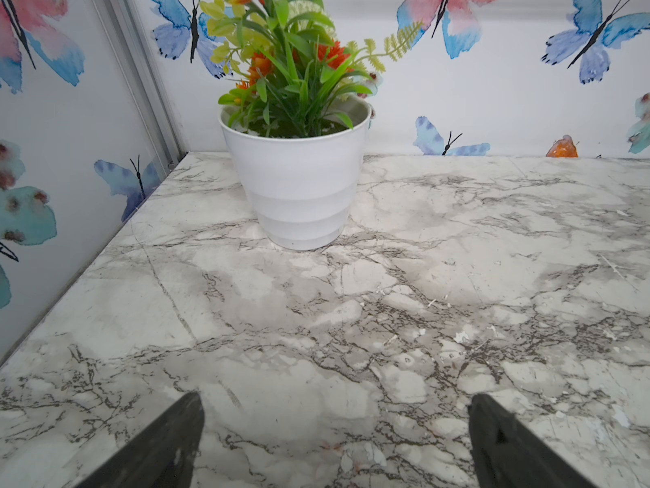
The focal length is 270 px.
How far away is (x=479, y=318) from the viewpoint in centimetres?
22.2

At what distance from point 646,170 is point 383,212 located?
424 mm

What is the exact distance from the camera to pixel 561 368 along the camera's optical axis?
0.19 metres

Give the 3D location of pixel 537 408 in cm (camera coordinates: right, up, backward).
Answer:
(14.0, -10.1, -17.4)

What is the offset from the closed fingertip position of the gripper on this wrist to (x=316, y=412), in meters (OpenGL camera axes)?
(-0.008, -0.050, -0.081)

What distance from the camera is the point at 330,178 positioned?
225 millimetres

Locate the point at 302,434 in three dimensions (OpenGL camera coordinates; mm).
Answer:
(-14, -110, -167)

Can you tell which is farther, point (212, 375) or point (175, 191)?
point (175, 191)

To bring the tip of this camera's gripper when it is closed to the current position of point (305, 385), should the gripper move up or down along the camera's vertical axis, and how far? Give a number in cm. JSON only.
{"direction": "down", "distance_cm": 3.9}

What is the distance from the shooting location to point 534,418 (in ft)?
0.56

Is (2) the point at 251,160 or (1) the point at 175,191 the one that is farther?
(1) the point at 175,191

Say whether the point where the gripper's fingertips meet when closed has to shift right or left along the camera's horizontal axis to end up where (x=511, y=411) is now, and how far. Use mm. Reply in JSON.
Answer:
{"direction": "right", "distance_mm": 119}

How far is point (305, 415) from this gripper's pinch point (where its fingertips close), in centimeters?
9.6

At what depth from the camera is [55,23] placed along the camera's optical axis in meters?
0.30

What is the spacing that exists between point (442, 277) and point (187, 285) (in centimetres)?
23.4

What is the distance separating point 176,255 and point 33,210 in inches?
6.62

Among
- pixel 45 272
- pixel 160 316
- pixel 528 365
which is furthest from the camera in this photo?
pixel 45 272

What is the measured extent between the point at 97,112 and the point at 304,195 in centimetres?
31.9

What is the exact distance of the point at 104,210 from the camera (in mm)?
360

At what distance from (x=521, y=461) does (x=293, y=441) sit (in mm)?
137

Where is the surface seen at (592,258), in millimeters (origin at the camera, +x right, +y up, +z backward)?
(271, -14, -268)

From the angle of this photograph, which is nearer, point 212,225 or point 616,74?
point 212,225

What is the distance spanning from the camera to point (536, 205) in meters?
0.33

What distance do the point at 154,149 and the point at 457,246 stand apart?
45.4cm

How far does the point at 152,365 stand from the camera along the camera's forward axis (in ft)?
0.66

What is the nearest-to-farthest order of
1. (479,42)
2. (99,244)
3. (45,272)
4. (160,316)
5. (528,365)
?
(528,365) < (160,316) < (45,272) < (99,244) < (479,42)

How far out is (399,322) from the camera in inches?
8.67
